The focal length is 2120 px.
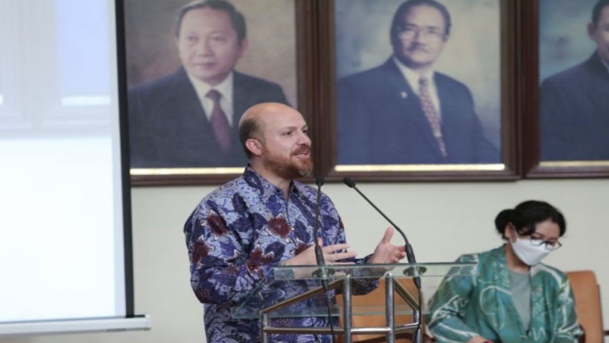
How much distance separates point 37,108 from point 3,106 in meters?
0.12

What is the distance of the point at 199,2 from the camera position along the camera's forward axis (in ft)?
32.2

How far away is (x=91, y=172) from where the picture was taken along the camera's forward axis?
733 centimetres

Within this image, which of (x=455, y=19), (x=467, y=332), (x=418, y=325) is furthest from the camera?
(x=455, y=19)

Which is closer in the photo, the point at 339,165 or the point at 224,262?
the point at 224,262

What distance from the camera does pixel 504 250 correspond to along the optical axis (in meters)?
9.04

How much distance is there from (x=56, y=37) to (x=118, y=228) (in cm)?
70

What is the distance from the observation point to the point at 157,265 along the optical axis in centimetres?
996

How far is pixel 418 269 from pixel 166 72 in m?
4.39

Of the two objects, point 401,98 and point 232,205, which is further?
point 401,98

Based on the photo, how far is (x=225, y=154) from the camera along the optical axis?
991 centimetres

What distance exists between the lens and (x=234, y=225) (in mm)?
6652

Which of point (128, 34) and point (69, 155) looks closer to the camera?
point (69, 155)

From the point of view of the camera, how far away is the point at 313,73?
10000mm

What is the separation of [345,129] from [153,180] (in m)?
0.99

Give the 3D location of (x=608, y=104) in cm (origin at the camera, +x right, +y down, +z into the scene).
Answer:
(152, -33, 1058)

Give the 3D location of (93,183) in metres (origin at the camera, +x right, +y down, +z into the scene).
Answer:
(-0.73, 0.04, 7.32)

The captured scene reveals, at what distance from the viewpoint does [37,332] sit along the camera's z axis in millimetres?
7059

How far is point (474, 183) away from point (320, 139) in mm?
871

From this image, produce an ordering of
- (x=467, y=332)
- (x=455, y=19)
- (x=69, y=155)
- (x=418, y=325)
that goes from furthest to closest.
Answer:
(x=455, y=19)
(x=467, y=332)
(x=69, y=155)
(x=418, y=325)

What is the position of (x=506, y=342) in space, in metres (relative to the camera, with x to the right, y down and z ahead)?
(0.83, 0.70, 8.72)

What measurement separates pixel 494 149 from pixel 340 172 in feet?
2.67

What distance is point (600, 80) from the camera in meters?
10.6
